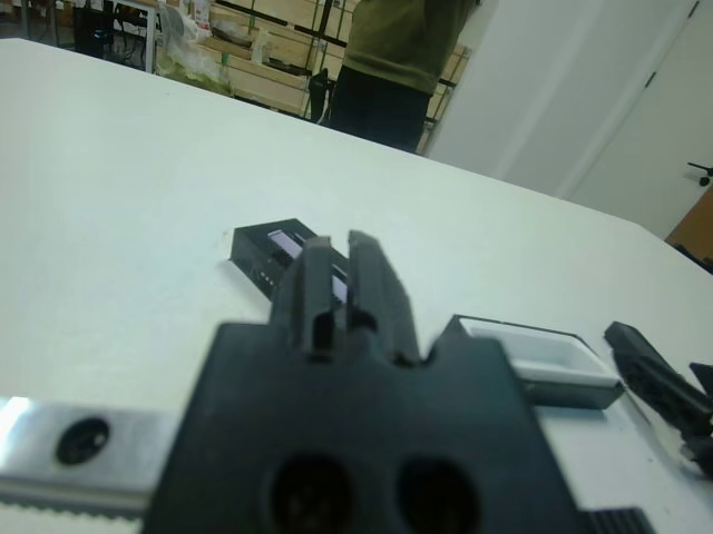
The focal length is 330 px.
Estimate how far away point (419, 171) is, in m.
0.560
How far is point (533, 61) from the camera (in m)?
2.178
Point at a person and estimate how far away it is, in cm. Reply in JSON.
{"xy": [401, 45], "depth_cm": 94.8}
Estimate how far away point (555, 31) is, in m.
2.077
